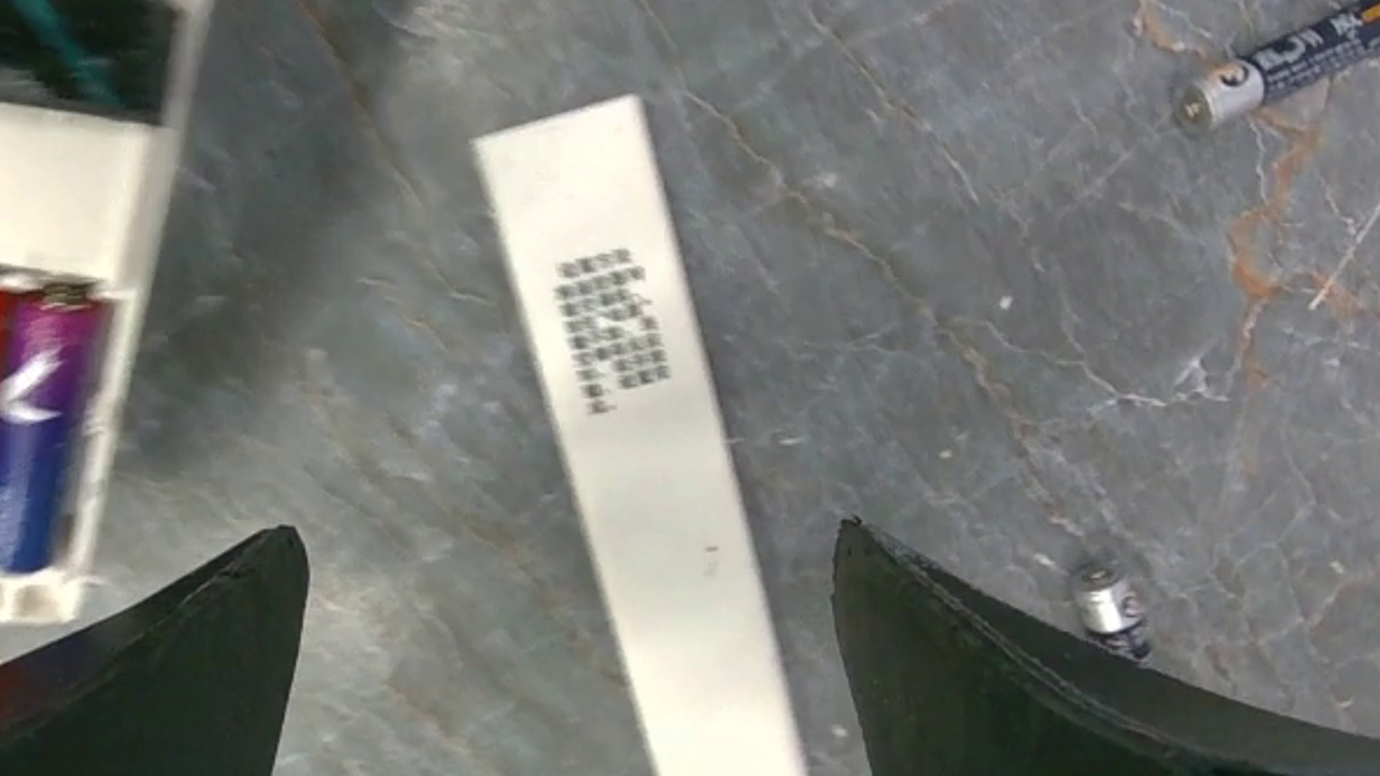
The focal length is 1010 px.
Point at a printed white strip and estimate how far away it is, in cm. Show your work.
Location: (569, 168)
Endpoints: (582, 516), (733, 476)
Size in the image = sqrt((733 - 582)^2 + (516 - 476)^2) = 156 px
Real size ≈ 2.9 cm
Distance = focal length * real size / size in the image = 1010 * 2.9 / 156 = 18.8 cm
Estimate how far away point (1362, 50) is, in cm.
16.5
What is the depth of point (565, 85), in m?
0.171
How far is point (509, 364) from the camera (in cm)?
18.1
